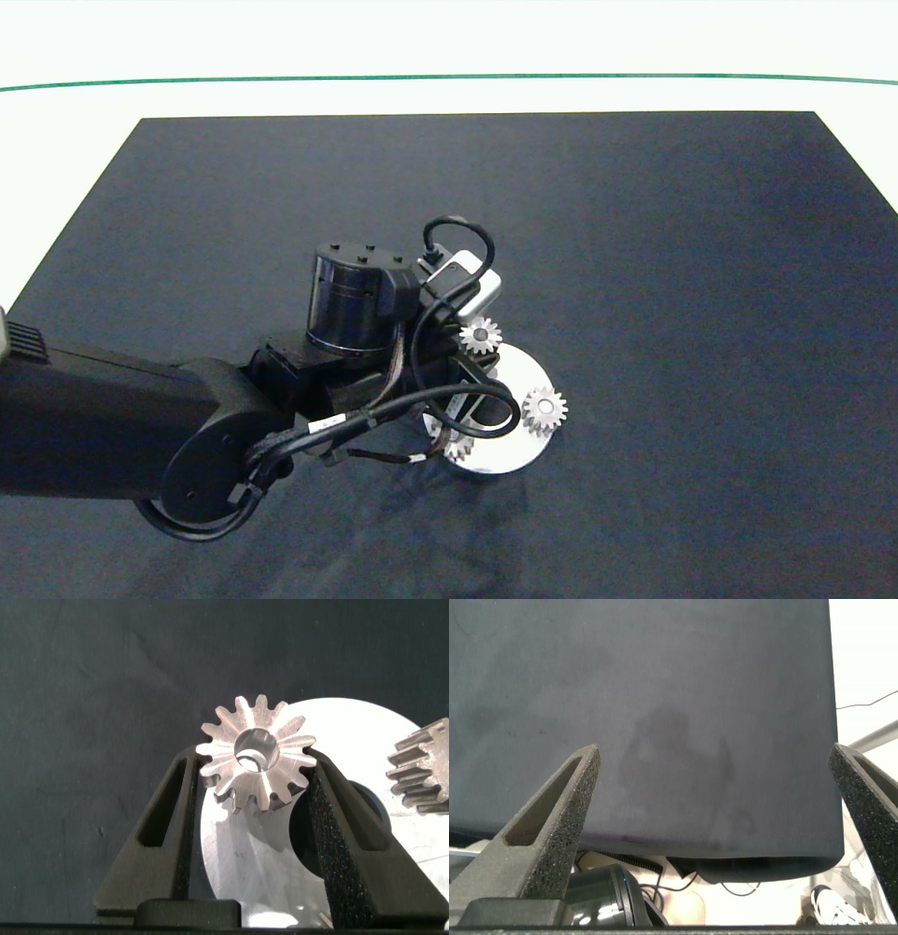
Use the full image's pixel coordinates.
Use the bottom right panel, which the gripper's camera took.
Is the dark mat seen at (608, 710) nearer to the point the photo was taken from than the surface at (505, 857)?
No
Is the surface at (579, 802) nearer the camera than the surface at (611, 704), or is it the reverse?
The surface at (579, 802)
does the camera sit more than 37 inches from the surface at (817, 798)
No
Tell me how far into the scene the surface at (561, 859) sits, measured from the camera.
3.6 inches
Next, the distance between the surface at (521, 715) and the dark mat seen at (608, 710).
3.8 inches
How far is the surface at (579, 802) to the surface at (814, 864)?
14.3 inches
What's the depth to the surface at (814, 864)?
14.9 inches
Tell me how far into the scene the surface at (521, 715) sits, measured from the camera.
13.9 inches
